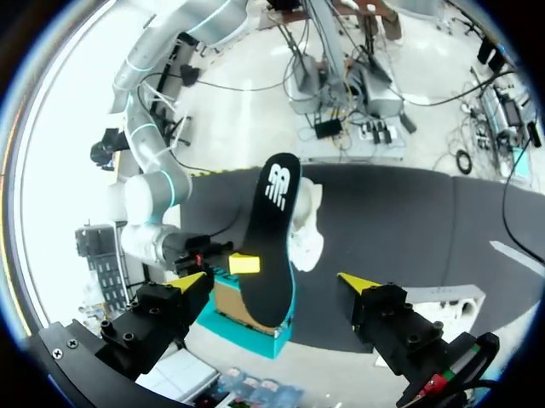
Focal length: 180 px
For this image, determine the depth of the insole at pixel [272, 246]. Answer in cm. 23.1 centimeters
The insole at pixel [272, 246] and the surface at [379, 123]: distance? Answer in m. 1.190 meters
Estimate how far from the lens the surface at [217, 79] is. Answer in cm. 178.9 centimeters
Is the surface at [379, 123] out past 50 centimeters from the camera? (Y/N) Y
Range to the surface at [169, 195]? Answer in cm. 36.4 centimeters
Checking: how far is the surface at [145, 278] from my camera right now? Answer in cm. 252.9 centimeters
